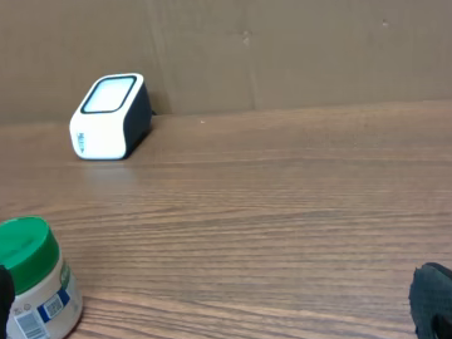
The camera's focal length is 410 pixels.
In this image, is the green lid at [16, 242] less than 100 mm from the tips of the fingers? True or false? false
